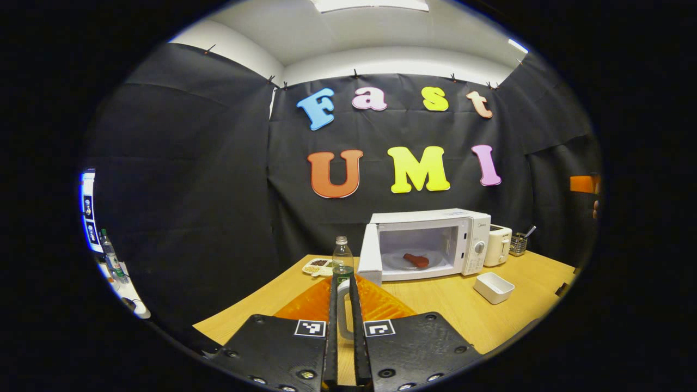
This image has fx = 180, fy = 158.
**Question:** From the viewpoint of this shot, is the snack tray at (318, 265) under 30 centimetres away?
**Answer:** Nope.

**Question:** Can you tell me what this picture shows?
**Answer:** A gripper with black fingers reaches over a wooden table holding an open white microwave, a bottle and a small white dish, with colorful letters on a black curtain behind.

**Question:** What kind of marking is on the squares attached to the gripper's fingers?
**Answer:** They carry black-and-white square marker patterns.

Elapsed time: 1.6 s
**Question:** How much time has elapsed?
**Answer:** The elapsed time is 1.6 seconds.

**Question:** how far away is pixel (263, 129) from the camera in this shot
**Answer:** About 88.5 centimetres.

